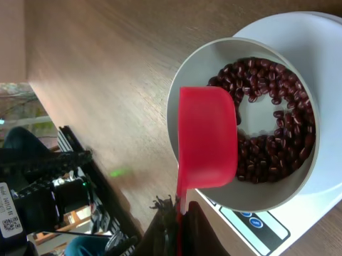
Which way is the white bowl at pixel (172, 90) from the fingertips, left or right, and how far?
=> 11 mm to the left
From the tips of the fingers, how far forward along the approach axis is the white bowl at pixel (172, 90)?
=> around 114 mm
